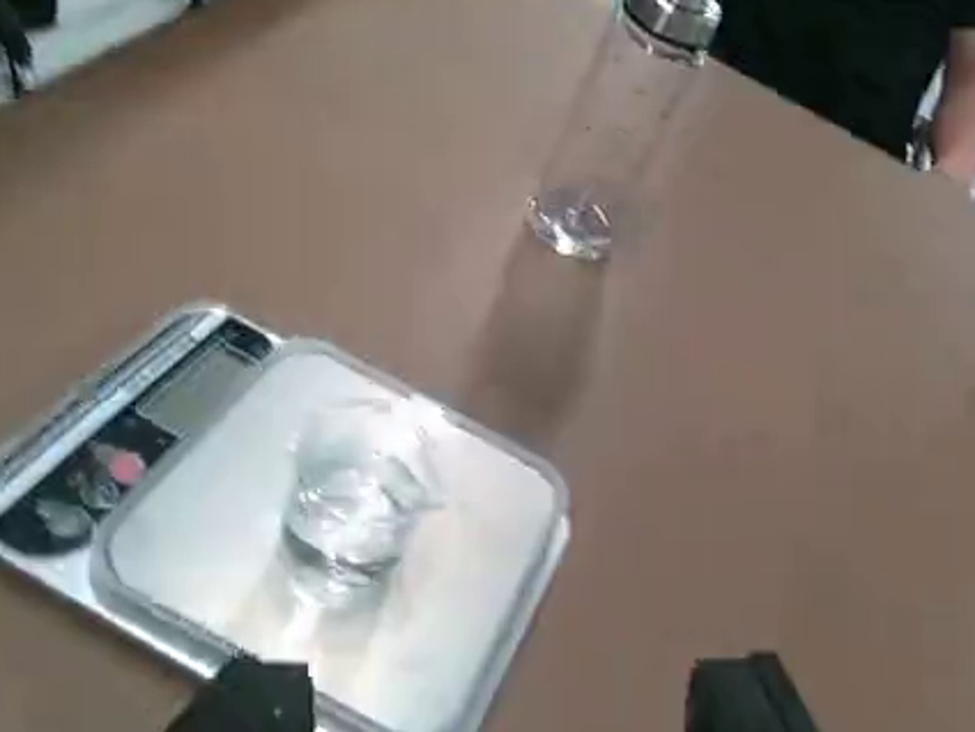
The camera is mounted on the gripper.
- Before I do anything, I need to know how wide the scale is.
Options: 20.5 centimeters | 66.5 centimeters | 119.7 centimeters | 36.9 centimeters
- 20.5 centimeters
